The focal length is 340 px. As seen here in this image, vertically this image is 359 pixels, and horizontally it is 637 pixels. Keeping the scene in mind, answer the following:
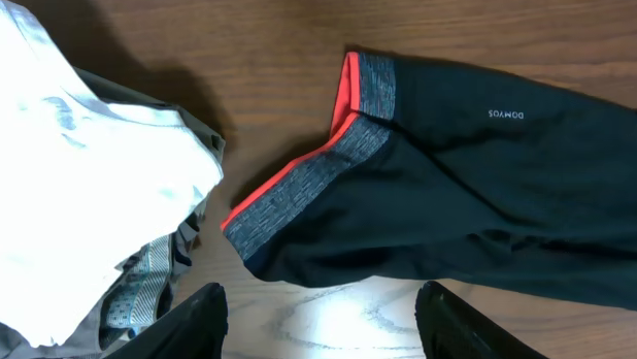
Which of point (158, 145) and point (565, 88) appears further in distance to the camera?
point (565, 88)

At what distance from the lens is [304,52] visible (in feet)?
1.168

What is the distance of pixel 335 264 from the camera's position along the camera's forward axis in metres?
0.331

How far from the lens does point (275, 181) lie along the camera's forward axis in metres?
0.319

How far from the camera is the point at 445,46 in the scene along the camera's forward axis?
359mm

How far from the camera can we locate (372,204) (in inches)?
12.56

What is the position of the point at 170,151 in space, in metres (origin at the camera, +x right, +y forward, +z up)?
(-0.118, 0.268, 0.023)

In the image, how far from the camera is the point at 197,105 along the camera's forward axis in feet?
1.168

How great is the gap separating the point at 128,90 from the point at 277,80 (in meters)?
0.156

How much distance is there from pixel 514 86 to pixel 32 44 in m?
0.445

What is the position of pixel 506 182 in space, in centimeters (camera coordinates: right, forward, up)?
(19.9, 34.9, -0.3)

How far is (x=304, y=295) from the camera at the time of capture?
14.52 inches

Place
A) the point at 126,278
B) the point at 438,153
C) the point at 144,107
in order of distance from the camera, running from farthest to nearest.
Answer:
the point at 438,153 > the point at 126,278 > the point at 144,107

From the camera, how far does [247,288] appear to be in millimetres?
367

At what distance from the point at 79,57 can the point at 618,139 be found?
0.592m

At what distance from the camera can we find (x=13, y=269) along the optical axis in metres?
0.257

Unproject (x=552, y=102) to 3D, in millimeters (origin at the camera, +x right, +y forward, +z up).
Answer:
(259, 363, 85)

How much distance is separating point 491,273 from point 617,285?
0.149 m

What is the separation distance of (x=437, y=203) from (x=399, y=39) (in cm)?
17.9

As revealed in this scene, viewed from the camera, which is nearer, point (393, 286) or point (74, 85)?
point (74, 85)

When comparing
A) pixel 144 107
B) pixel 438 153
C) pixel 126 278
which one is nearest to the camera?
pixel 144 107

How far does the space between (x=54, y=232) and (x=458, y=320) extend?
30.6 cm

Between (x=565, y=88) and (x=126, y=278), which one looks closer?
(x=126, y=278)
